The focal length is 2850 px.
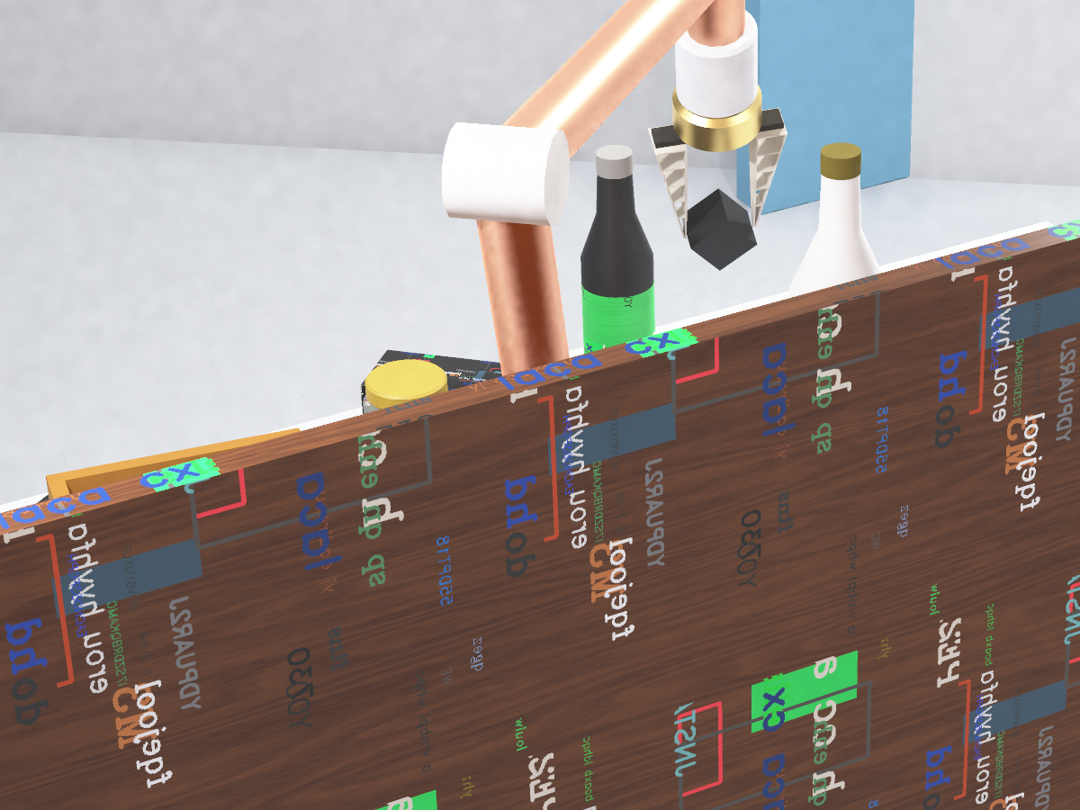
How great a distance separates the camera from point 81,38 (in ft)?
15.82

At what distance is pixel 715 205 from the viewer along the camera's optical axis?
2317mm

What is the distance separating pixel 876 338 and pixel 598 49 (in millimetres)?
362

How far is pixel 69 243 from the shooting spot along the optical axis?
4538mm

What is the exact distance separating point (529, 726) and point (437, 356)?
31.46 inches

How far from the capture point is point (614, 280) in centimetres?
232.1

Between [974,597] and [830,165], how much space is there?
50.6 cm

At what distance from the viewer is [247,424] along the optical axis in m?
4.00

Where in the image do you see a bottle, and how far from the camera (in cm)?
(616,260), 231.6 cm

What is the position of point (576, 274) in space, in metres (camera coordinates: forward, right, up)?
(4.373, 0.056, 0.201)

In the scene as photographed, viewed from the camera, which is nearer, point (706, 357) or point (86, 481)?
point (706, 357)

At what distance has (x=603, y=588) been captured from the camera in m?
1.56

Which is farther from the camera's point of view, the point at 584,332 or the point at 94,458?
the point at 94,458

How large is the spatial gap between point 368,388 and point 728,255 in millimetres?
325

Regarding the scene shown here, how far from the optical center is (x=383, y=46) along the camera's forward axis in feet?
15.46

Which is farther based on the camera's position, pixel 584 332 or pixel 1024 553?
pixel 584 332

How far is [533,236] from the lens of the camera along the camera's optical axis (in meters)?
1.71

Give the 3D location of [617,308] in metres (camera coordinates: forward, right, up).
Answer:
(2.333, 0.064, 0.079)
